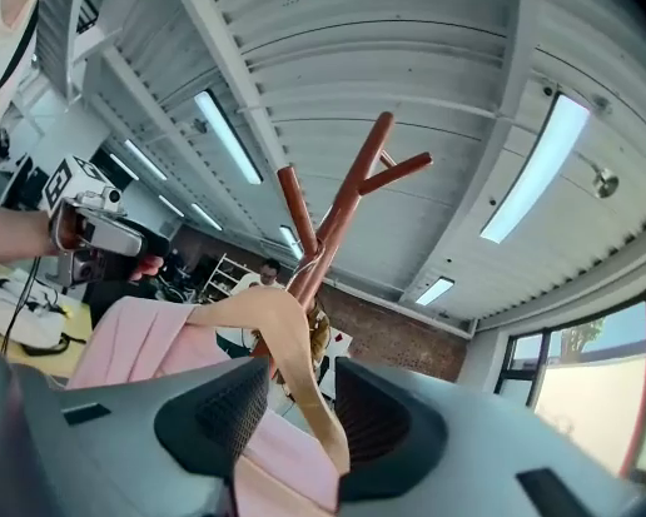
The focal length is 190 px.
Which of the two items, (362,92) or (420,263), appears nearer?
(362,92)

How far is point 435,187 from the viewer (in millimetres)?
1532

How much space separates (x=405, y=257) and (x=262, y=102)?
2637 mm

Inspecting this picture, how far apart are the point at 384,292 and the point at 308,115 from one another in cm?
363.4

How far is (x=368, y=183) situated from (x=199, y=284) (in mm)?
4996

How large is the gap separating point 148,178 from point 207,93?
13.232ft

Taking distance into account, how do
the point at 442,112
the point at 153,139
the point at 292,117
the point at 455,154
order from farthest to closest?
1. the point at 153,139
2. the point at 292,117
3. the point at 455,154
4. the point at 442,112

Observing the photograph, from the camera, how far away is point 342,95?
1.08 m

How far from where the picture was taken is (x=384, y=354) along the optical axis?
389.5 cm

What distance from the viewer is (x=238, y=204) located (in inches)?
135.23

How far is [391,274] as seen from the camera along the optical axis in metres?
3.44

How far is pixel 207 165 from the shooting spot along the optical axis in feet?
8.65

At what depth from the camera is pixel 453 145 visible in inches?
45.13

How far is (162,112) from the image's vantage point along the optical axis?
168.9 centimetres

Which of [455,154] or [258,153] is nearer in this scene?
[455,154]

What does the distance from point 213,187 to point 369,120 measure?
3.03m

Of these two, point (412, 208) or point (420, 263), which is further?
point (420, 263)

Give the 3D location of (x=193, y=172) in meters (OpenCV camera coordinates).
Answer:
(-2.387, -1.651, 2.866)

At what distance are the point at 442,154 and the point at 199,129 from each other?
2284mm

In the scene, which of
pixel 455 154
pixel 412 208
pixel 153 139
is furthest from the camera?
pixel 153 139

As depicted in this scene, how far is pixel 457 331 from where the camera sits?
3.52 metres

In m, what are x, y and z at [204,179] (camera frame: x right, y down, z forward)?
(-2.179, -1.503, 2.969)

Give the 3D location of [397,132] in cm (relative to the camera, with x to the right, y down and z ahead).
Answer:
(58.7, -95.5, 126.0)
